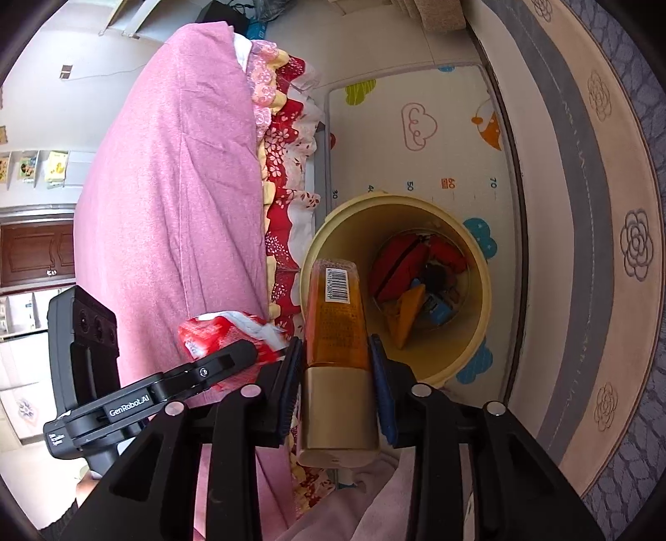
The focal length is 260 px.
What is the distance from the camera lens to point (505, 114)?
405mm

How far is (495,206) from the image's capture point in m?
0.480

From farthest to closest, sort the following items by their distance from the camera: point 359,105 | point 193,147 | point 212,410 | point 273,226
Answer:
point 359,105 → point 273,226 → point 193,147 → point 212,410

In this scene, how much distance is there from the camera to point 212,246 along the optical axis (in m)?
0.322

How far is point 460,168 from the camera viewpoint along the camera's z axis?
50.6 cm

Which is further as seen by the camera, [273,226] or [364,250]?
[364,250]

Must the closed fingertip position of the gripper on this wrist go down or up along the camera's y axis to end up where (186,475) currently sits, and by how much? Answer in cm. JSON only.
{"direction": "down", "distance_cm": 2.0}

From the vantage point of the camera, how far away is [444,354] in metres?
0.374

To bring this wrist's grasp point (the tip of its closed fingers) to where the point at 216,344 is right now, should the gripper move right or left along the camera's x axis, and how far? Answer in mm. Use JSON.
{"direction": "left", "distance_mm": 84}

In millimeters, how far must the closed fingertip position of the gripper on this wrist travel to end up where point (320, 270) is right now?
50

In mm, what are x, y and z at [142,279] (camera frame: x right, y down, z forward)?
(-232, 0, 251)

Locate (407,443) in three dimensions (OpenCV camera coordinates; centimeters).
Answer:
(2.4, 5.2, 6.7)

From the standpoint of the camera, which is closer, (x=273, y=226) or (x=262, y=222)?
(x=262, y=222)

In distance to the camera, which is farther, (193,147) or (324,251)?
(324,251)

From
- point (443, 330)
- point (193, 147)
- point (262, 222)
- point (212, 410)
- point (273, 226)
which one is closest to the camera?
point (212, 410)

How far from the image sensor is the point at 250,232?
1.231 ft

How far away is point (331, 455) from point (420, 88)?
762mm

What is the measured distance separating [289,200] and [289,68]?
0.326 m

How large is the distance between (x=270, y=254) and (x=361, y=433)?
407 millimetres

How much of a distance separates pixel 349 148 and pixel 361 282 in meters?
0.373

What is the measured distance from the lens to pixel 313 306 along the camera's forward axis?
13.0 centimetres

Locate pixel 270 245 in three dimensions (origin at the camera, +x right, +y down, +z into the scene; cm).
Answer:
(-11.2, -6.2, 45.2)

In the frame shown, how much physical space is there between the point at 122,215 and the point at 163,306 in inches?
5.34

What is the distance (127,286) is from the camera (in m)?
0.254

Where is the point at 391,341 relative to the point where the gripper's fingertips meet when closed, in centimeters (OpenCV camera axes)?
(12.1, 9.3, 38.5)

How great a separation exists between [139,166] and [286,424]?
338mm

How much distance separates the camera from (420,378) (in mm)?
348
